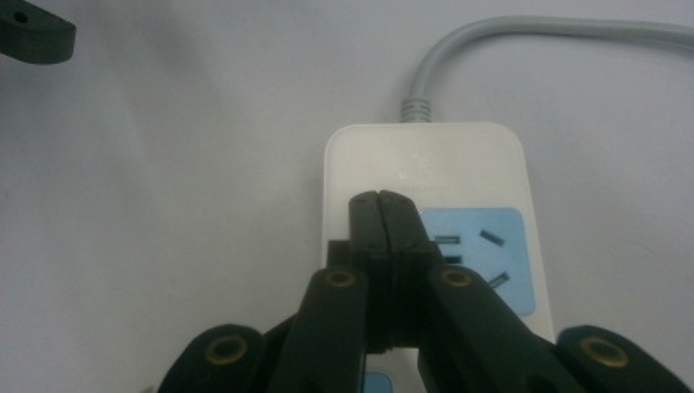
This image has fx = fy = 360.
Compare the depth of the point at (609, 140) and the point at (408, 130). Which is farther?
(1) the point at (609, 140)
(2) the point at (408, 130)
1
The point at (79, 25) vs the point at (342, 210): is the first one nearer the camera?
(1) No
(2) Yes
1
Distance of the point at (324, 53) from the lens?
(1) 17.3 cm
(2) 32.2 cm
1
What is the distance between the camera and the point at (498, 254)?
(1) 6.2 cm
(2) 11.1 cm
2
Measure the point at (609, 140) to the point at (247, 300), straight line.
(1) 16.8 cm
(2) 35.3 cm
1
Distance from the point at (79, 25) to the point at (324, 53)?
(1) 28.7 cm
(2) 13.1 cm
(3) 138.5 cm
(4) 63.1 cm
2
